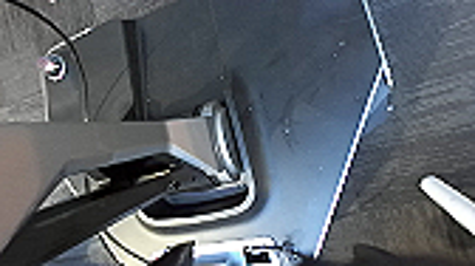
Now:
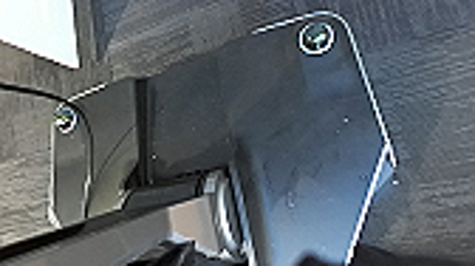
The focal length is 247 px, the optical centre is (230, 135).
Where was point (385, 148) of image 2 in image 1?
[382, 67]
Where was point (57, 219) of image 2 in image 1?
hidden
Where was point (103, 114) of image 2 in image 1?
[93, 59]
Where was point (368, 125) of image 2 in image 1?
[366, 46]
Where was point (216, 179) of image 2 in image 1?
[213, 106]
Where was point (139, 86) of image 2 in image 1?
[128, 27]
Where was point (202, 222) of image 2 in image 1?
[200, 140]
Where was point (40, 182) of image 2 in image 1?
hidden
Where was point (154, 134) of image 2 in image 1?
[147, 77]
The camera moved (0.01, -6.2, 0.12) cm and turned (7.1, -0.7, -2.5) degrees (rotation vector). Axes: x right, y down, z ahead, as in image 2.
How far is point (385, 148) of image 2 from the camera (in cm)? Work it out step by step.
Same point in image 1: (382, 67)
Lens distortion: small
Without the rotation = (382, 67) rotated by (-7.1, 0.7, 2.5) degrees = (385, 105)
Parallax in y = 105 − 148 = -43 px
Pixels from centre = 105 − 135 = -30 px
Depth = (focal length × move down − pixels from centre × move ahead) / parallax = (247 × (-6.2) − (-30) × 0.12) / (-43) = (-1531.4 − (-3.6)) / (-43) = -1527.8 / (-43) = 35.5 cm
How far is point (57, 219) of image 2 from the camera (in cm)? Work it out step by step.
Same point in image 1: hidden, so can't triangulate
Depth by eye ≈ 52.1 cm
